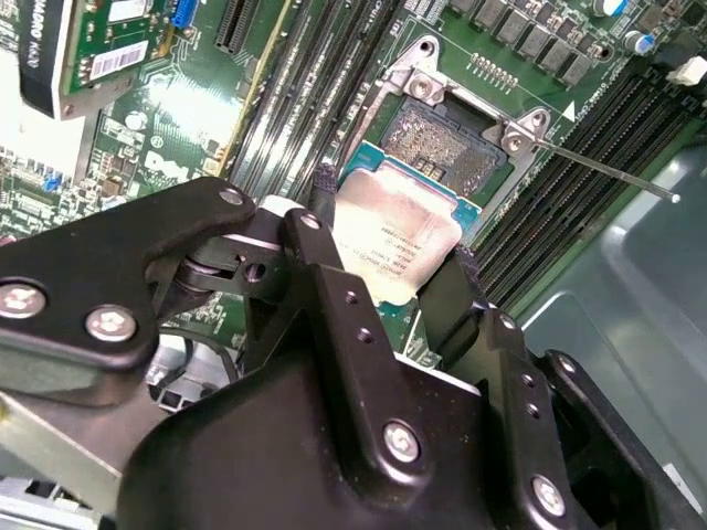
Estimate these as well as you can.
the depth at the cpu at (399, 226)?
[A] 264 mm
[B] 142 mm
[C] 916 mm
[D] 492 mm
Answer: B
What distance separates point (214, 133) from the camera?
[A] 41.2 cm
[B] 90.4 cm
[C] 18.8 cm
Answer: C
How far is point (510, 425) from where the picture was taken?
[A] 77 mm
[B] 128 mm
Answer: A
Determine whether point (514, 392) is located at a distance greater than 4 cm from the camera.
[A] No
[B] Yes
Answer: B
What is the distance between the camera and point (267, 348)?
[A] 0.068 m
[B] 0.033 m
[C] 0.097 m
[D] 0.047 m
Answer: C
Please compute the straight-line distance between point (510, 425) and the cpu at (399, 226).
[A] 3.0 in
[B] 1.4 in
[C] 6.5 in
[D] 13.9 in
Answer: A
